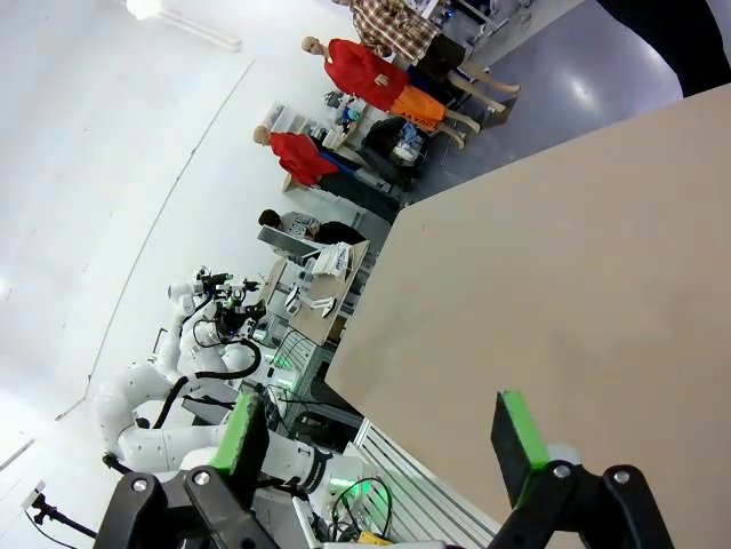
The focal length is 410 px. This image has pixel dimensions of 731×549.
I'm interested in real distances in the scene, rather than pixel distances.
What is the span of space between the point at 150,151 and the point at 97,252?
0.999 m

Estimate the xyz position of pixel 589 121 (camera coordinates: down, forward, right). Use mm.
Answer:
(-888, 1947, 1237)

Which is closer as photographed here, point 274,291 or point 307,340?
point 307,340

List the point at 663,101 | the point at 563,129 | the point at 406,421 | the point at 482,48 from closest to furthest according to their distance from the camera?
the point at 406,421, the point at 663,101, the point at 563,129, the point at 482,48

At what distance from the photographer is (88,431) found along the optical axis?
288.5 cm

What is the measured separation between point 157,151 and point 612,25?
373.2 cm

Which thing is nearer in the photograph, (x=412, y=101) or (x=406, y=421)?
(x=406, y=421)

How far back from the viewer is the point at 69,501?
2137mm

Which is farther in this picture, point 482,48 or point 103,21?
point 482,48

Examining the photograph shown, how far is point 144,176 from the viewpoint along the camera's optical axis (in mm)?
3197

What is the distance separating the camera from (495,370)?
0.569 metres

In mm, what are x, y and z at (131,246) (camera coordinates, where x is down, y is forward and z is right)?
(-308, 3185, -2038)

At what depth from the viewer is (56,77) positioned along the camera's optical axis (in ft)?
8.990

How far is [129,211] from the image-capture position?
3164 mm

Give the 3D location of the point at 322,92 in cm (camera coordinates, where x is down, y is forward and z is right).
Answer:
(-184.7, 373.1, -43.1)

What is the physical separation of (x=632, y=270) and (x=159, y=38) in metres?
4.234

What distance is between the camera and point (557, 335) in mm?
488

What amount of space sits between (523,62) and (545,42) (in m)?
0.272

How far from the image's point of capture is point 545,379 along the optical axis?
47.3 cm

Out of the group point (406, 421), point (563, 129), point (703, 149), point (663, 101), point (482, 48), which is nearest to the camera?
point (703, 149)

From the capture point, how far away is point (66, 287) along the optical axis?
2.967 m

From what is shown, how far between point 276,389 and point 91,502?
1903 millimetres

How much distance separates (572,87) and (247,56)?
290.7 cm
